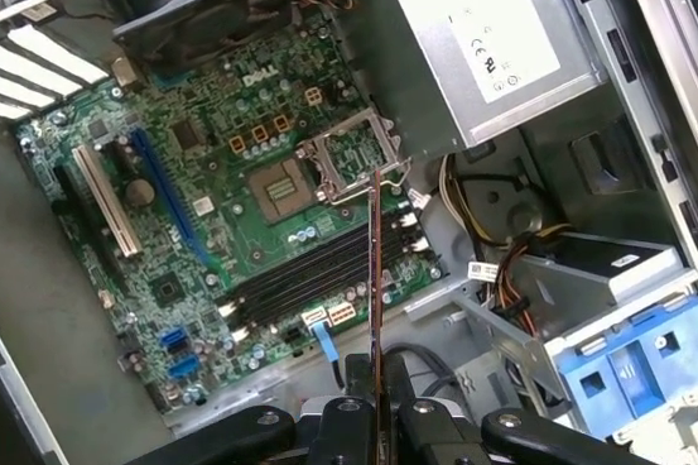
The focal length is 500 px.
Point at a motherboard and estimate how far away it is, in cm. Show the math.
Location: (206, 191)
Edge pixels: (88, 272), (392, 130)
Apparent size = √((392 − 88)² + (272 − 130)²) = 336 px
Real size ≈ 24.9 cm
Distance = focal length × real size ÷ apparent size = 500 × 24.9 ÷ 336 = 37.1 cm
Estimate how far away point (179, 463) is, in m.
0.088
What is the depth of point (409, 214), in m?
0.370
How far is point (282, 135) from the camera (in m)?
0.367
